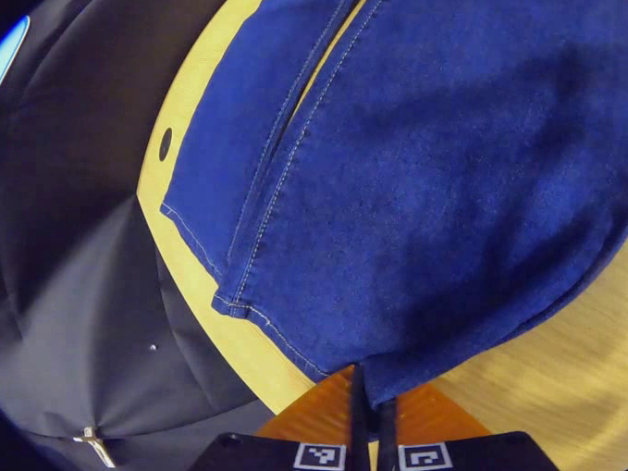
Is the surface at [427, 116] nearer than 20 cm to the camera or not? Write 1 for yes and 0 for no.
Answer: 1
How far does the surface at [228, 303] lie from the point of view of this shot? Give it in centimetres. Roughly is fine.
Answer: The camera is 21 cm from the surface at [228, 303].
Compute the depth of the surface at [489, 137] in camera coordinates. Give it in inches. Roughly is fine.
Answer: Its depth is about 3 in.
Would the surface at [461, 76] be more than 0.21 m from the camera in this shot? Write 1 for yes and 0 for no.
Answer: 0
